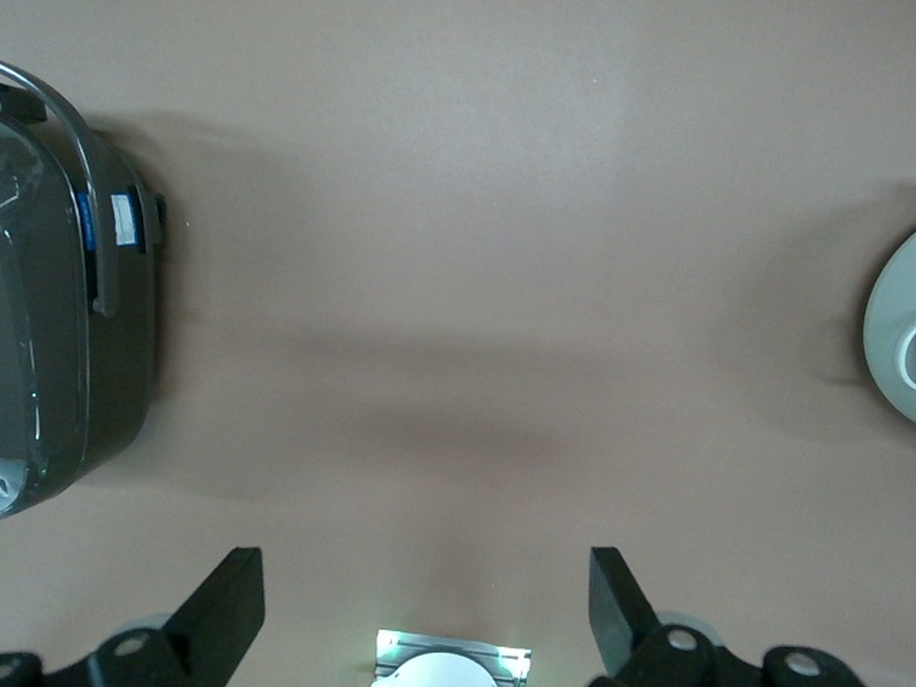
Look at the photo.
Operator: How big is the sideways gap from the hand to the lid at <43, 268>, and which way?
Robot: 31.2 cm left
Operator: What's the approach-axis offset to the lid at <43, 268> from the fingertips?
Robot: 26.7 cm
